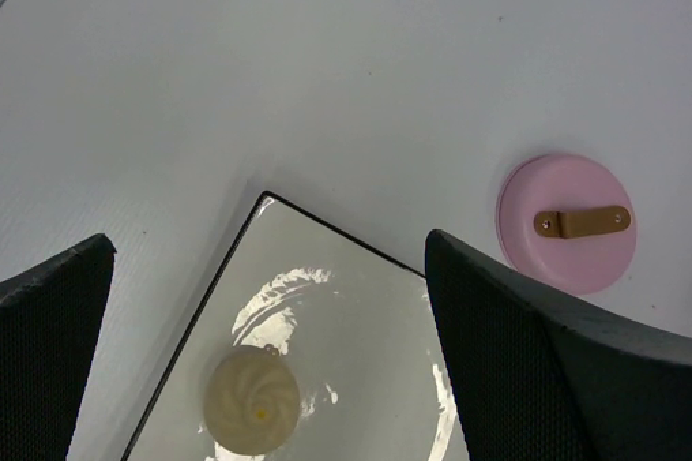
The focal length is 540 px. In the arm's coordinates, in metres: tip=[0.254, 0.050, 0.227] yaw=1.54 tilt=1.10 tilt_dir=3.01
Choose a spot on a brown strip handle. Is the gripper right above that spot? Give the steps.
Brown strip handle: pixel (602, 221)
Spot straight below the gripper: (206, 273)
Error right in the image ≈ 0.288 m
Error up in the image ≈ 0.036 m
Image right, in the arm's axes = (cos(yaw), sin(yaw)) = (cos(1.54), sin(1.54)) = (0.031, 1.000)
Image up, in the arm's axes = (-sin(yaw), cos(yaw)) = (-1.000, 0.031)
Move = error right × image right + error up × image up = 0.288 × (0.031, 1.000) + 0.036 × (-1.000, 0.031) = (-0.027, 0.289) m
Goal = tip + move = (0.254, 0.050) + (-0.027, 0.289) = (0.227, 0.339) m
Length of the move = √((-0.027)² + 0.289²) = 0.290 m
Lined up (within 0.02 m)? 0.290 ≥ 0.02, so no
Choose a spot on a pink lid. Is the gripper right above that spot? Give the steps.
Pink lid: pixel (559, 182)
Spot straight below the gripper: (206, 273)
Error right in the image ≈ 0.259 m
Error up in the image ≈ 0.066 m
Image right, in the arm's axes = (cos(yaw), sin(yaw)) = (cos(1.54), sin(1.54)) = (0.031, 1.000)
Image up, in the arm's axes = (-sin(yaw), cos(yaw)) = (-1.000, 0.031)
Move = error right × image right + error up × image up = 0.259 × (0.031, 1.000) + 0.066 × (-1.000, 0.031) = (-0.058, 0.261) m
Goal = tip + move = (0.254, 0.050) + (-0.058, 0.261) = (0.196, 0.311) m
Length of the move = √((-0.058)² + 0.261²) = 0.267 m
Lined up (within 0.02 m)? 0.267 ≥ 0.02, so no
